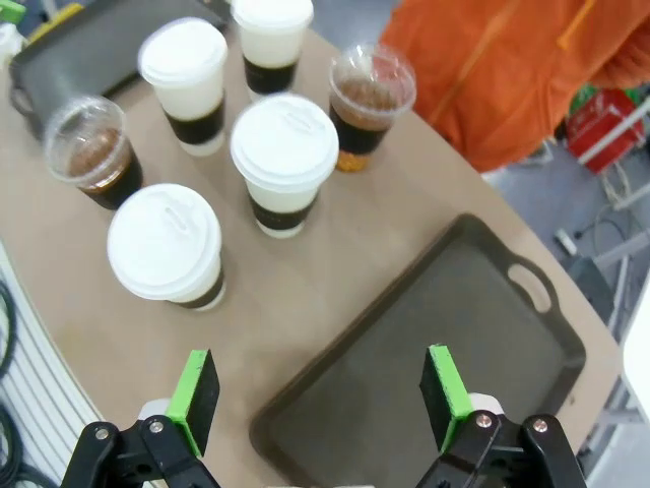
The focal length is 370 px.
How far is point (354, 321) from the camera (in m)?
0.421
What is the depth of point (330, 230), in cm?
45.2
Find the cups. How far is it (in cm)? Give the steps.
Location: (284, 158)
Edge pixels: (246, 180), (337, 144)
Size in the image = sqrt((337 - 246)^2 + (180 - 144)^2) = 98 px
Actual size: about 8.1 cm
Depth = focal length * actual size / size in the image = 370 * 8.1 / 98 = 30.6 cm
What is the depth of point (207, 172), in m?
0.452
